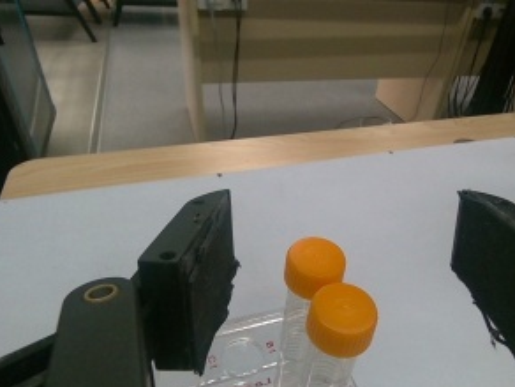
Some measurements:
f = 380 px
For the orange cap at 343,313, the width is 2.0 cm.
